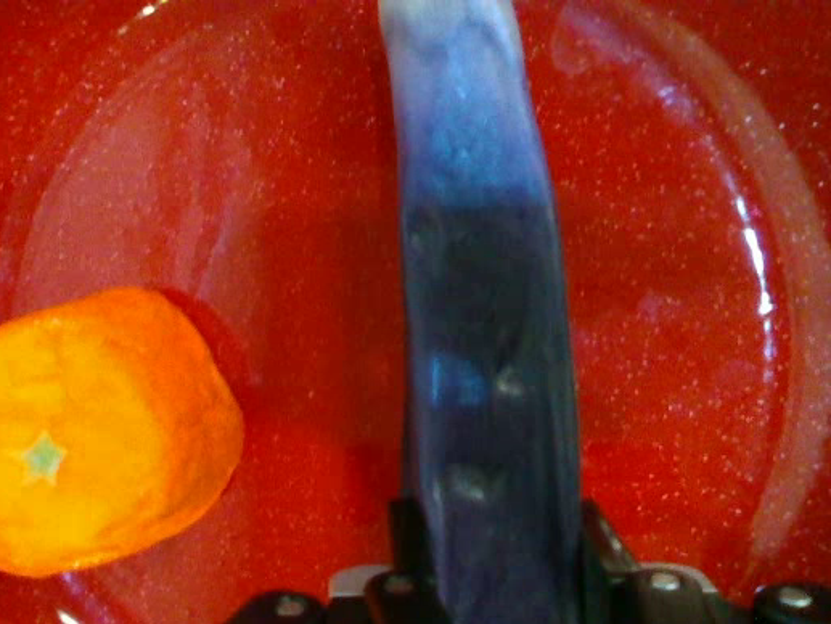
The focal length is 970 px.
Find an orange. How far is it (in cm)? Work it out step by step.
Position in the image: (76, 433)
Opposite edges: (20, 318), (128, 554)
Apparent size = √((128 - 20)² + (554 - 318)²) = 260 px
True size ≈ 5.2 cm
Depth = focal length × true size / apparent size = 970 × 5.2 / 260 = 19.4 cm
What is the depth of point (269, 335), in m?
0.228
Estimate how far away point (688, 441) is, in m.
0.218
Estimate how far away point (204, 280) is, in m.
0.228
